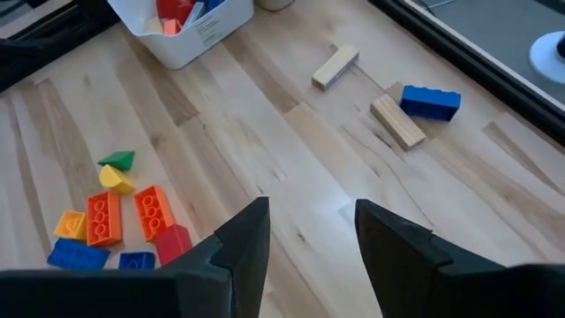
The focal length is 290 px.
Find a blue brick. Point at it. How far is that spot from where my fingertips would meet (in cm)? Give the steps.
Where the fingertips would meet: pixel (314, 210), depth ≈ 10.9 cm
Blue brick: pixel (73, 255), depth ≈ 34.2 cm
Ahead = object depth - fingertip depth = 34.2 - 10.9 = 23.3 cm
Right of the fingertips ≈ -26.6 cm
Down from the fingertips ≈ 9.5 cm
Distance = √(ahead² + right² + down²) = √(23.3² + (-26.6)² + 9.5²) = 36.6 cm
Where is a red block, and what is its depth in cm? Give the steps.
Location: (171, 241)
Edge pixels: (156, 251), (188, 233)
Size in pixels = √((188 - 156)² + (251 - 233)²) = 37 px
Real size ≈ 4.0 cm
Distance = focal length × real size / size in pixels = 290 × 4.0 / 37 = 31.4 cm
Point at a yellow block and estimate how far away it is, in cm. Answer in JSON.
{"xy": [115, 180], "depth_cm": 36.4}
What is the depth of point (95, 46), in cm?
51.9
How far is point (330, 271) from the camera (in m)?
0.31
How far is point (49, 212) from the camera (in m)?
0.40
